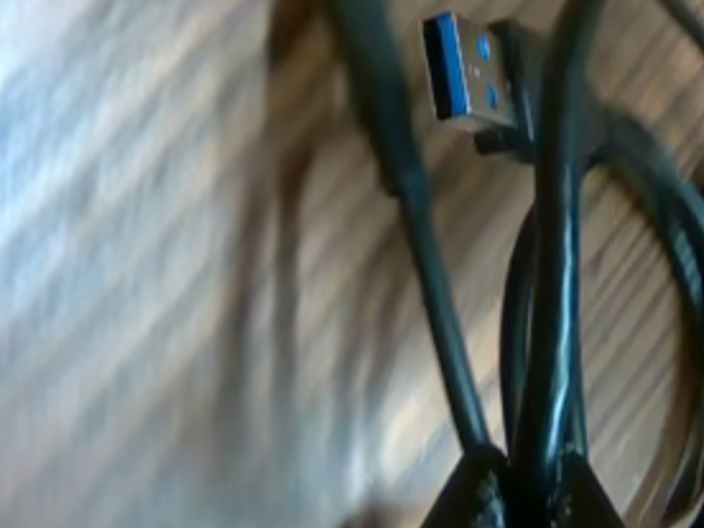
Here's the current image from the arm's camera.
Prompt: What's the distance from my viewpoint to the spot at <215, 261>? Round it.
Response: About 0.13m

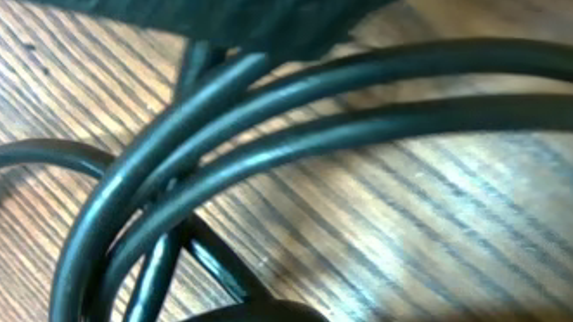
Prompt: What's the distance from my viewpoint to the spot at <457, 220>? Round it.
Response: About 0.10m

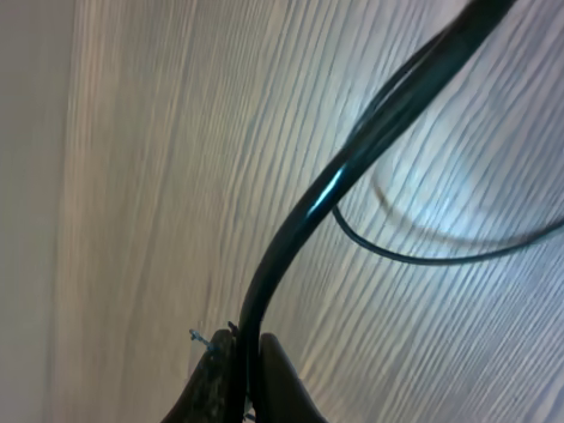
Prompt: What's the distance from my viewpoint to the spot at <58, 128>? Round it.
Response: About 0.45m

